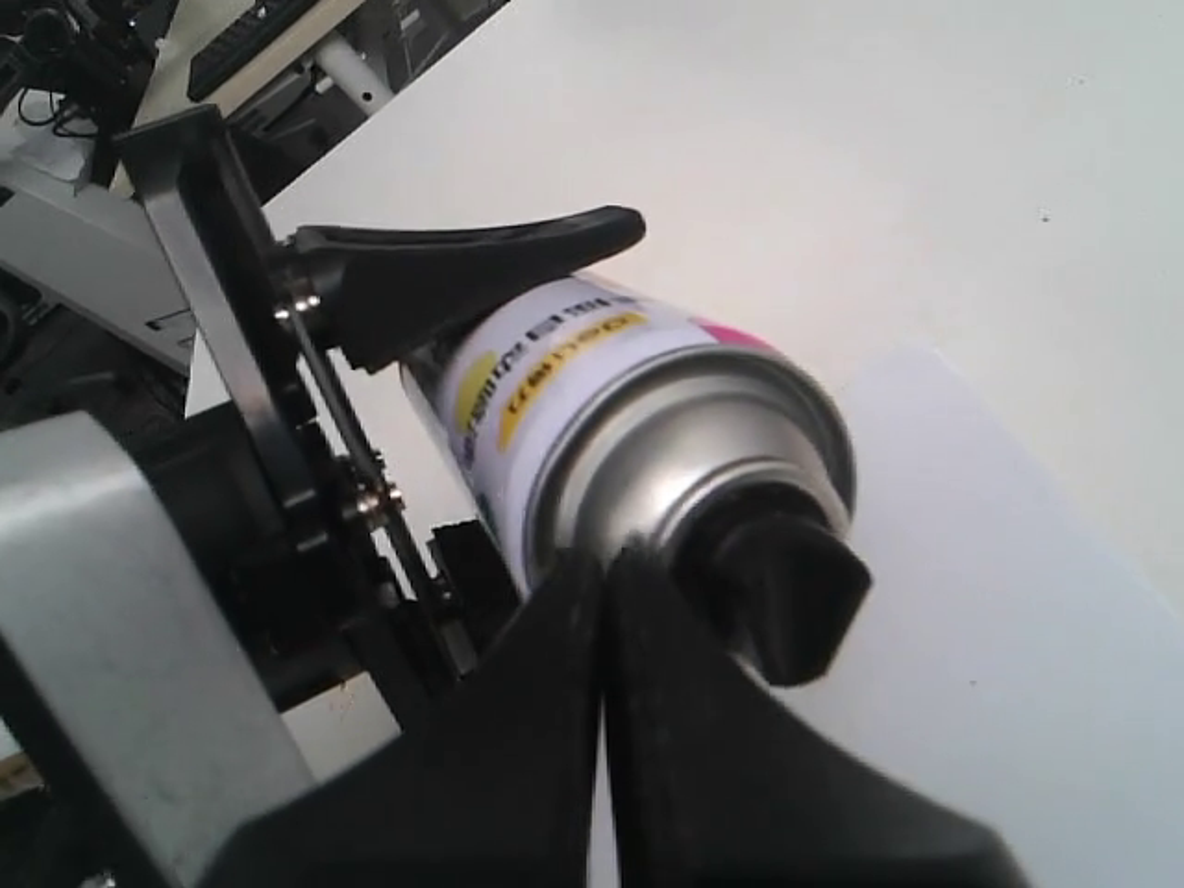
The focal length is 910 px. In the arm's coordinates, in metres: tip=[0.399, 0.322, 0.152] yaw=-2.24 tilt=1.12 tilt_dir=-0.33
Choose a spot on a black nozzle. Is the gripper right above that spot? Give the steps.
Black nozzle: pixel (787, 579)
Spot straight below the gripper: (964, 886)
Offset right in the image: about 0.024 m (measured in the arm's xy plane; from this camera angle, the point appears left of the landing spot)
Offset up in the image: about 0.008 m
Image right, in the arm's axes = (cos(yaw), sin(yaw)) = (cos(-2.24), sin(-2.24)) = (-0.620, -0.784)
Image up, in the arm's axes = (-sin(yaw), cos(yaw)) = (0.784, -0.620)
Move = offset right * image right + offset up * image up = 0.024 * (-0.620, -0.784) + 0.008 * (0.784, -0.620) = (-0.009, -0.024) m
Goal = tip + move = (0.399, 0.322) + (-0.009, -0.024) = (0.390, 0.298) m
Distance to move = sqrt((-0.009)^2 + (-0.024)^2) = 0.026 m
Lined up (within 0.02 m)? 0.026 >= 0.02, so no
